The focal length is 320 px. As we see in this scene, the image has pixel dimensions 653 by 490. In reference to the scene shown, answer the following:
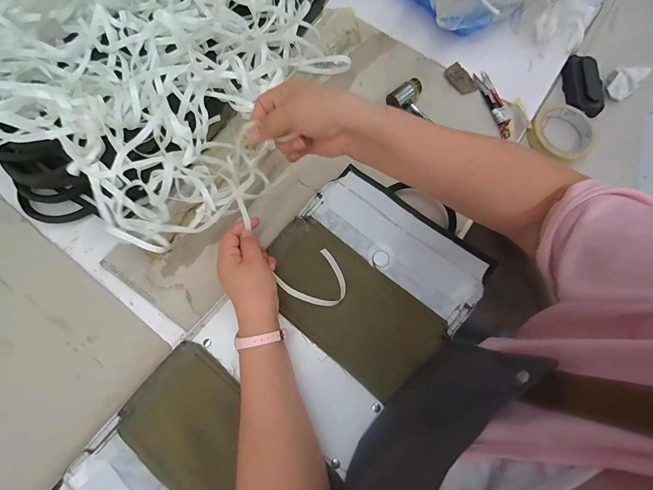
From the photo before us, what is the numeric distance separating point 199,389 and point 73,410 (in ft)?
0.470

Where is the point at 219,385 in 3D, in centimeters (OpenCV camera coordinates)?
(-12.7, 16.6, 38.1)

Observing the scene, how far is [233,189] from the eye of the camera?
392mm

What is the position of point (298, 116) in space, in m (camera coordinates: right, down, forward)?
(-0.026, -0.116, 0.291)

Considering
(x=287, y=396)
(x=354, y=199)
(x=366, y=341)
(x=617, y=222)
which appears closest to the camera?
(x=617, y=222)

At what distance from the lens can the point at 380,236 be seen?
1.401 feet

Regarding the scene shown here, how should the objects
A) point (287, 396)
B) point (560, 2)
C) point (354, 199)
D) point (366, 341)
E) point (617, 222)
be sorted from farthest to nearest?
1. point (560, 2)
2. point (354, 199)
3. point (366, 341)
4. point (287, 396)
5. point (617, 222)

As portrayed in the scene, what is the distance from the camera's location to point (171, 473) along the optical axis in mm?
352

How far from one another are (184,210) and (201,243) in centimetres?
5.4

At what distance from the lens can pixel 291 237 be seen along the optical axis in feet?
1.400

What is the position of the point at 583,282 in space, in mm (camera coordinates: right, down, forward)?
(205, 30, 256)

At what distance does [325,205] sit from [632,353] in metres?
0.328

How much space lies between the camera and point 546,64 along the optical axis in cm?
52.5

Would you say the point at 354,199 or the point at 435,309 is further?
the point at 354,199

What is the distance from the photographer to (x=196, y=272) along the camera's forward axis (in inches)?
16.55

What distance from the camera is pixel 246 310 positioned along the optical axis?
34.7 cm

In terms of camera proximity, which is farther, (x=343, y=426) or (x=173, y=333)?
(x=173, y=333)

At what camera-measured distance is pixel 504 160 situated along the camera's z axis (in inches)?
11.77

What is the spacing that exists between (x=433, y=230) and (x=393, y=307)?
0.376ft

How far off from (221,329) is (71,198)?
273 millimetres

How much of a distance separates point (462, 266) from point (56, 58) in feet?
1.919

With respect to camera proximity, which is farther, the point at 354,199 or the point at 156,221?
the point at 354,199

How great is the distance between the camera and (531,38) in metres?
0.521
